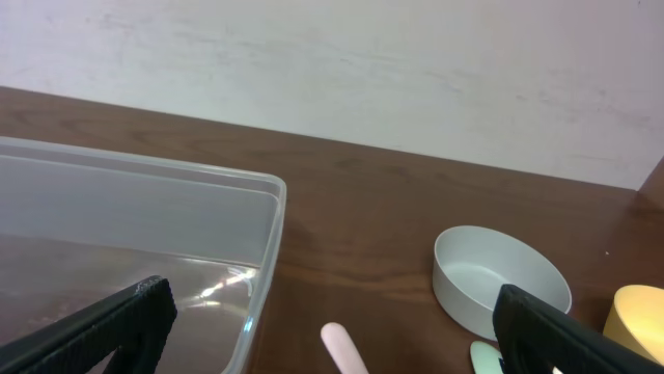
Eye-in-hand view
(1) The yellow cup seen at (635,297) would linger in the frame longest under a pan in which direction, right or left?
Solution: Right
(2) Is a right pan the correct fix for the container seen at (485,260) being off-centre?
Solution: Yes
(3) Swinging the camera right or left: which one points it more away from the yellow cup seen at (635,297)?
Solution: Left
